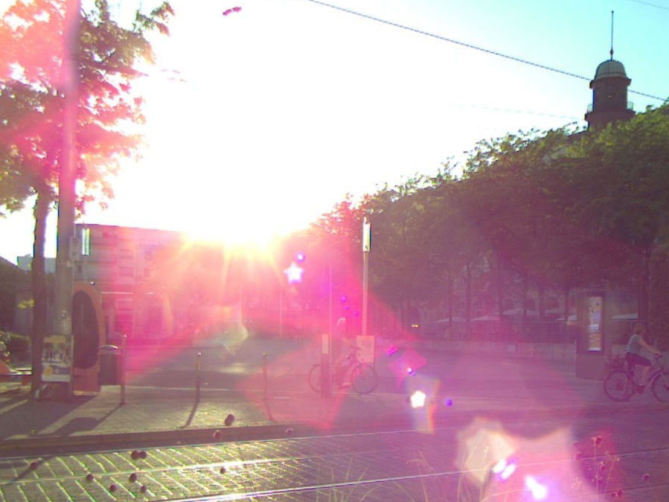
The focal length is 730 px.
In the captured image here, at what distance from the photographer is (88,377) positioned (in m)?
16.1

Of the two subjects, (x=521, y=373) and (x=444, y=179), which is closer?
(x=521, y=373)

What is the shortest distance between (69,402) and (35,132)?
5311mm

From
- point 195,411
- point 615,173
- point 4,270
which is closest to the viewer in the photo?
point 195,411

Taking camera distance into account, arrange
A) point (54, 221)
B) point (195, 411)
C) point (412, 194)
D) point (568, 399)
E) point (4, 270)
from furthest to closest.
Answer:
point (4, 270), point (412, 194), point (568, 399), point (54, 221), point (195, 411)

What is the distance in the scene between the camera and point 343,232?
53.8 m

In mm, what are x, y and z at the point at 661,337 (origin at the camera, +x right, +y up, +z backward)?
(13229, -3364, -28831)

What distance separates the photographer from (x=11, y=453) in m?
8.44

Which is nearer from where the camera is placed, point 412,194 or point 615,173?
point 615,173

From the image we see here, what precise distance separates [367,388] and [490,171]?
2747 centimetres

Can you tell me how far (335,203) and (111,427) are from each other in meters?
46.0

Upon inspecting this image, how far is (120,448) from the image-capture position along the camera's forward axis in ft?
28.8

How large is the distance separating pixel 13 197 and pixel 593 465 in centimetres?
1441

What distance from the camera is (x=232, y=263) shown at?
74.3 meters

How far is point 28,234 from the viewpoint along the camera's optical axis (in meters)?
16.2

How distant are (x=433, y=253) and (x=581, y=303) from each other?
79.4 feet

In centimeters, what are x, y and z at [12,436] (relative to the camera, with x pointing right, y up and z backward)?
(-395, -220, -902)

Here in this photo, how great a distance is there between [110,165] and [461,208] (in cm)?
2659

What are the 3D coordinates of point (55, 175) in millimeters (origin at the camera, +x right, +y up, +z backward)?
(-5310, 1359, -14474)

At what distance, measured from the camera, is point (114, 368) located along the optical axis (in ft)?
46.3

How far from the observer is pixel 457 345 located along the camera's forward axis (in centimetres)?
4060

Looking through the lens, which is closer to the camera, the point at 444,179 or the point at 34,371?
the point at 34,371

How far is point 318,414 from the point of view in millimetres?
11187
